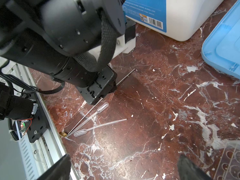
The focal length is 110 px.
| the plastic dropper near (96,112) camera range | 28 cm |
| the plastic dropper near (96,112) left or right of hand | left |
